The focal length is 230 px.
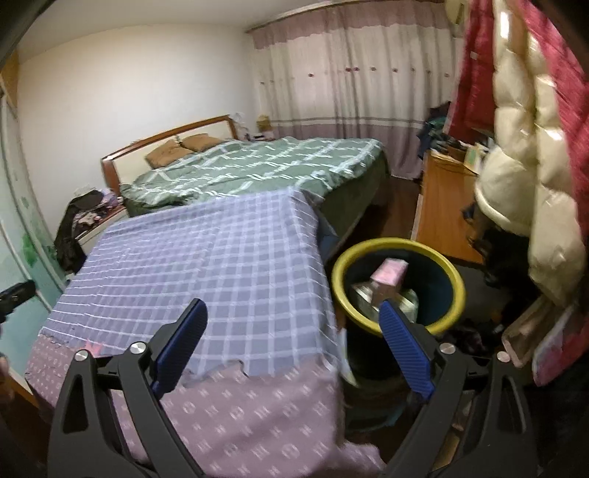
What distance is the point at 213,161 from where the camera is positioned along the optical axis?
204.5cm

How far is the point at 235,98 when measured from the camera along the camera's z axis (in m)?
2.870

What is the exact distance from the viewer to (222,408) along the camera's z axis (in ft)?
0.548

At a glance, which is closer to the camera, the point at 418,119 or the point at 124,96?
the point at 124,96

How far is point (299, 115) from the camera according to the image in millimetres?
2948

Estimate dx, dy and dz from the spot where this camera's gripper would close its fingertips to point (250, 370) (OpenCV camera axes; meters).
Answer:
(-0.044, 0.098, 0.075)

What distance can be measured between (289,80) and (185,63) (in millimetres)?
1518

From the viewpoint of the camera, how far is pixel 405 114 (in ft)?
7.157

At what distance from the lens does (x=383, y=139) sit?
8.192 ft

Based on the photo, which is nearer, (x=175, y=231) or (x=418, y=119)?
(x=175, y=231)

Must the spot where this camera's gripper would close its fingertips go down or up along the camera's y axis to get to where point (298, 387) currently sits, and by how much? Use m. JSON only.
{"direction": "down", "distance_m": 0.103}

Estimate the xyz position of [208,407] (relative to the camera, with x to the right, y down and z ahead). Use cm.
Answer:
(-8.3, 16.6, 16.7)

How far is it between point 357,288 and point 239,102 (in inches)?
137.53

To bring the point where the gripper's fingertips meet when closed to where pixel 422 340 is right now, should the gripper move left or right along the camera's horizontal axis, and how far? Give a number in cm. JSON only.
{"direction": "right", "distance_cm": 5.3}

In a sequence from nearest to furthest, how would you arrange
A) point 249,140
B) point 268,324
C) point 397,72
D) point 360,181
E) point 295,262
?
point 268,324 → point 295,262 → point 360,181 → point 397,72 → point 249,140

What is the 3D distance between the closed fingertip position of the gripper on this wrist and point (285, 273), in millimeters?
200

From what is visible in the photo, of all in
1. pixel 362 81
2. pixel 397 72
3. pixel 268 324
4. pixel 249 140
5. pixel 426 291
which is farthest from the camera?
pixel 249 140

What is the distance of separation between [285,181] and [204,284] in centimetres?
90.7

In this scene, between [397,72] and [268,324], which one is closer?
[268,324]

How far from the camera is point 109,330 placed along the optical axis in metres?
0.250

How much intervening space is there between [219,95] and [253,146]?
1.224 m

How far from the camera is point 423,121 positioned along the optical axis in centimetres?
209.7

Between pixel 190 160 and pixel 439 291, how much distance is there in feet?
7.665

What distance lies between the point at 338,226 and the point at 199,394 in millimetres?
1149

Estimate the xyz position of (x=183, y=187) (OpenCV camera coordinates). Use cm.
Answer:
(-76.7, -37.7, 143.3)

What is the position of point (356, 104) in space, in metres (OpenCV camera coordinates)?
(0.838, -1.757, 2.460)

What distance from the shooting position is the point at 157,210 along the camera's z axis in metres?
1.337
